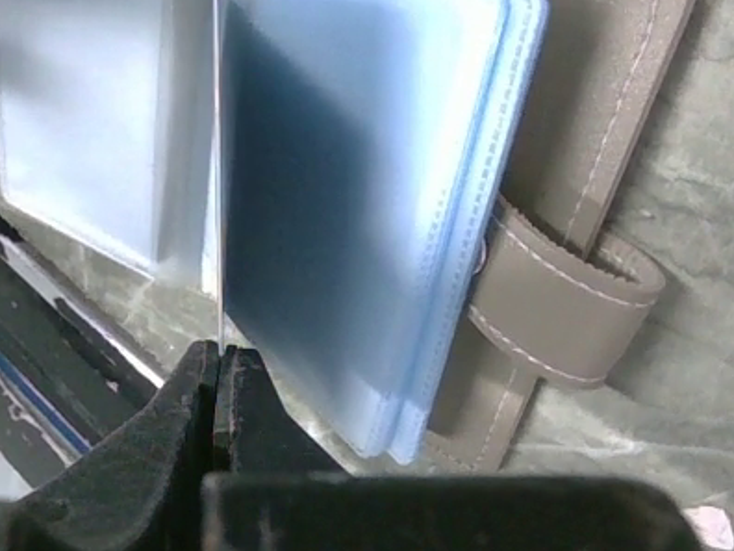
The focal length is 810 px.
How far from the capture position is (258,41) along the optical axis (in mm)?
150

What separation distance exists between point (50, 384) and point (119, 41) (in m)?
0.158

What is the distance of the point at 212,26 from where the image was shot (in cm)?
15.9

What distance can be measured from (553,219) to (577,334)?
0.063 ft

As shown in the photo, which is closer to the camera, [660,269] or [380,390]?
[660,269]

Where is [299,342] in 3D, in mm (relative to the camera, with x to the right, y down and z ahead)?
(-15, 14, 172)

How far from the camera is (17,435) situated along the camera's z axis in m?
0.304

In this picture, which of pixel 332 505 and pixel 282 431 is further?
pixel 282 431

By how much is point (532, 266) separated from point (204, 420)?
0.059 meters

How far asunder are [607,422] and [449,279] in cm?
3.9

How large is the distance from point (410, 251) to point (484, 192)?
0.019 meters

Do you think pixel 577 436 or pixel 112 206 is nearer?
pixel 577 436

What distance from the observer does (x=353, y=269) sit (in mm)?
153

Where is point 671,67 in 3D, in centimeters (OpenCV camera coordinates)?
(4.3, -3.0, 12.0)

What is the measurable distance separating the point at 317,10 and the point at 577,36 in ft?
0.139

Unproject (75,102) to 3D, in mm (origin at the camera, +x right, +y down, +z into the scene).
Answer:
(-68, -40, 179)

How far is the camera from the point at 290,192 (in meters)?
0.159

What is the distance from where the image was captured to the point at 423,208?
0.137m

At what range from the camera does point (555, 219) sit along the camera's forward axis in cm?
13.8

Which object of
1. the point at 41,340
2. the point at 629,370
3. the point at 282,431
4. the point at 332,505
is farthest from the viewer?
the point at 41,340

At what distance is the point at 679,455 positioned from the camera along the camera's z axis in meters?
0.145

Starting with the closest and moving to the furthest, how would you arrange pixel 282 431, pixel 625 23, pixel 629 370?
1. pixel 282 431
2. pixel 625 23
3. pixel 629 370

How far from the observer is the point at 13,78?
18.6 cm
